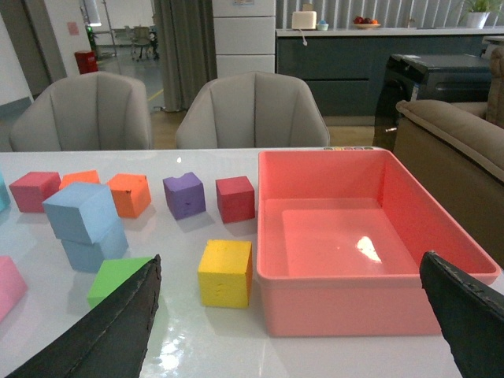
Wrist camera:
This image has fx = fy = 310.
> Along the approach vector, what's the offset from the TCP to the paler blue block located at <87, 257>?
265 mm
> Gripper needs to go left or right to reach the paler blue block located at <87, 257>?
left
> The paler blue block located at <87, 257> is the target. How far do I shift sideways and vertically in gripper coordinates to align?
left by 248 mm and down by 237 mm
